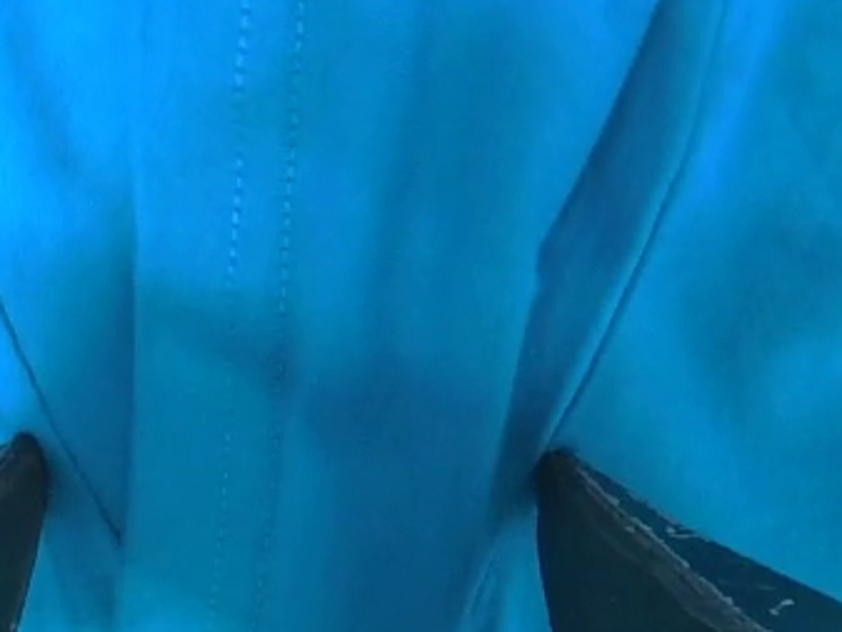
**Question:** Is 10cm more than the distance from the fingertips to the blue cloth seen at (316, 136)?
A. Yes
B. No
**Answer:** A. Yes

